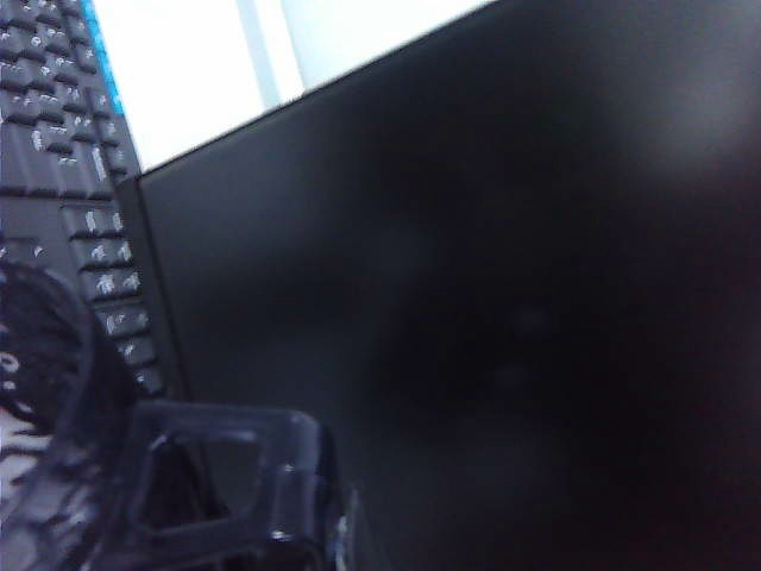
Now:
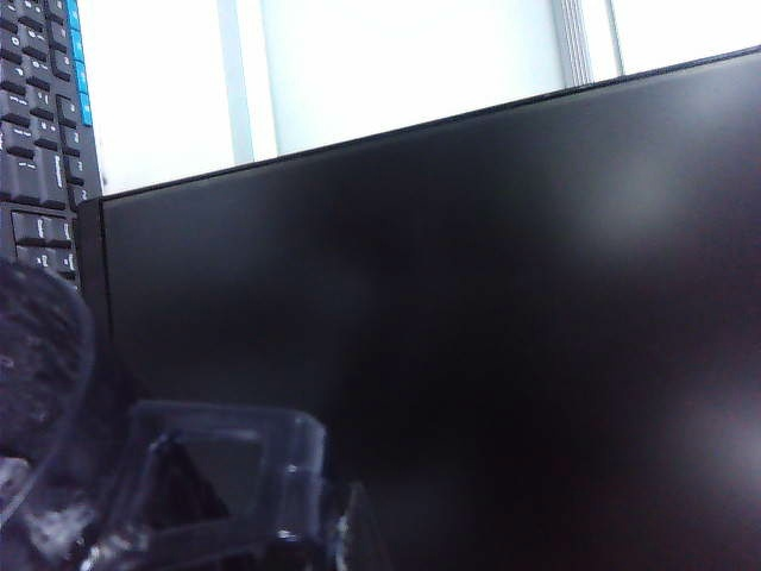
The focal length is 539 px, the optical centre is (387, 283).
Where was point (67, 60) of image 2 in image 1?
[90, 52]
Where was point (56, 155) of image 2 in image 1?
[95, 147]
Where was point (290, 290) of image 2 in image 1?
[334, 236]
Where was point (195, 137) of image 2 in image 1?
[230, 115]
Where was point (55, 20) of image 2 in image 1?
[72, 15]
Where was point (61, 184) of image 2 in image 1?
[105, 175]
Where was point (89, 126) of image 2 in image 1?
[122, 115]
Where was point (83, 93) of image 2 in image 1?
[111, 83]
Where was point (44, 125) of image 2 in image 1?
[79, 119]
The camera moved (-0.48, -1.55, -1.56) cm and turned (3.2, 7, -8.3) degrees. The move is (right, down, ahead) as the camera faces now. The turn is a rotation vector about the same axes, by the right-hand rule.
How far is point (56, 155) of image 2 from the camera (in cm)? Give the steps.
Match in image 1: (95, 147)
Lens distortion: small
Without the rotation = (95, 147) rotated by (-3.2, -7, 8.3) degrees = (32, 122)
Shift in y = 122 − 155 = -33 px
Pixels from centre = 122 − 283 = -161 px
Depth = (focal length × move down − pixels from centre × move ahead) / shift = (539 × (-1.55) − (-161) × (-1.56)) / (-33) = (-835.45 − 251.16) / (-33) = -1086.61 / (-33) = 32.9 cm
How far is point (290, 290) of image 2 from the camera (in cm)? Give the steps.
Match in image 1: (334, 236)
Lens distortion: small
Without the rotation = (334, 236) rotated by (-3.2, -7, 8.3) degrees = (272, 253)
Shift in y = 253 − 290 = -37 px
Pixels from centre = 253 − 283 = -30 px
Depth = (focal length × move down − pixels from centre × move ahead) / shift = (539 × (-1.55) − (-30) × (-1.56)) / (-37) = (-835.45 − 46.8) / (-37) = -882.25 / (-37) = 23.8 cm
